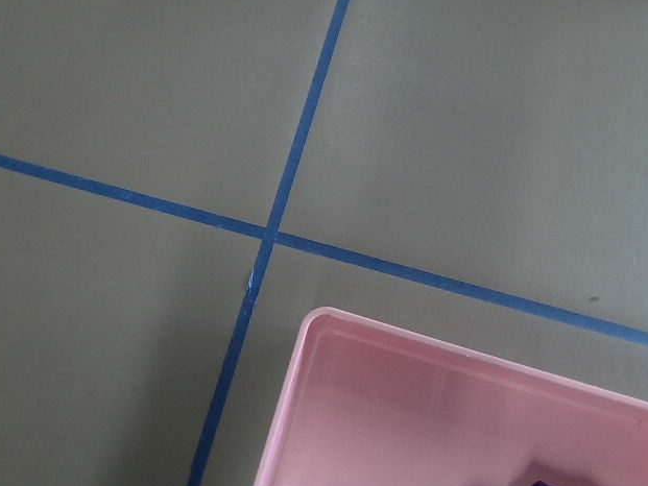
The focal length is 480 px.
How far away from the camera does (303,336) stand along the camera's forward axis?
0.268 metres

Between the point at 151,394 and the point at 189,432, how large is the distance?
3.9cm

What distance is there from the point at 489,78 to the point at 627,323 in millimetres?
227

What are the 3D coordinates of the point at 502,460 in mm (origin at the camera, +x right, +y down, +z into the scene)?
(129, 157, 350)

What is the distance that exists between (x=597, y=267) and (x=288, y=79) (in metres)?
0.295

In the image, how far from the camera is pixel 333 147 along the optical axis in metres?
0.398

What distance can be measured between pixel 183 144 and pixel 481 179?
247 millimetres

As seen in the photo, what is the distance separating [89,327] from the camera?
36.9cm

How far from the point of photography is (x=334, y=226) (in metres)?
0.385

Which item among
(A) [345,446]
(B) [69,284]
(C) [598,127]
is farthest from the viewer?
(C) [598,127]

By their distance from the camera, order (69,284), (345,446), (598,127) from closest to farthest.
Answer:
1. (345,446)
2. (69,284)
3. (598,127)

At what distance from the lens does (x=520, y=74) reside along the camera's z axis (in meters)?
0.412

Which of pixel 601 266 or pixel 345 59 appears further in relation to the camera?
pixel 345 59

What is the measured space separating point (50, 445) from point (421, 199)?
0.335m

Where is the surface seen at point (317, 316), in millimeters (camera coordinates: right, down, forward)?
(-4, 41, 273)

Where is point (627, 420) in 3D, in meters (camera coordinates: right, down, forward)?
(0.225, 0.132, 0.356)

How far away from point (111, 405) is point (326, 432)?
0.160 metres

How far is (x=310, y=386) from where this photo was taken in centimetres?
35.9

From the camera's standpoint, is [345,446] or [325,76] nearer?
[345,446]

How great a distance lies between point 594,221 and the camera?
1.274 ft

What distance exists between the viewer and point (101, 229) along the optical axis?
0.383 meters

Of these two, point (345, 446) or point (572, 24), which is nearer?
point (345, 446)

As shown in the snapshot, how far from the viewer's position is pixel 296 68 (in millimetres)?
411
